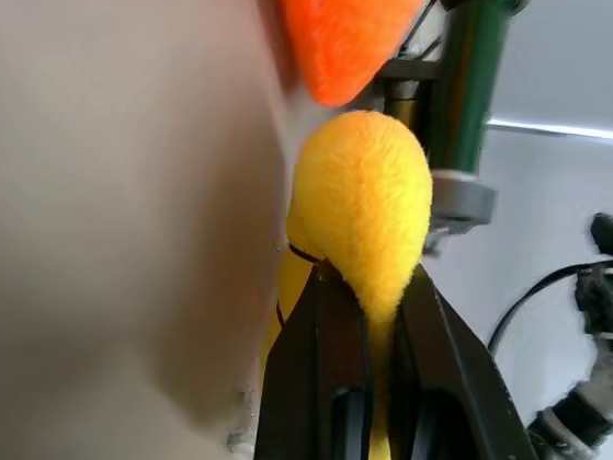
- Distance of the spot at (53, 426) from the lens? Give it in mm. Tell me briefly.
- Roughly 72 mm from the viewpoint.
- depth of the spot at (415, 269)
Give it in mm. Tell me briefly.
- Looks like 77 mm.
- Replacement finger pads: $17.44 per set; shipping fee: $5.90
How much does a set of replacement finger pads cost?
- $17.44 per set
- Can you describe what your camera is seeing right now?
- My dark gripper fingers are holding a soft yellow plush item beside a pale surface, with an orange object, a green cylinder and some cables nearby.
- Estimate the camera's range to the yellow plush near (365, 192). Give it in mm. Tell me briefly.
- Around 69 mm.
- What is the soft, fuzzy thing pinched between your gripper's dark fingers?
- A yellow plush item
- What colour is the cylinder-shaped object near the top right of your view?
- The cylinder is dark green.
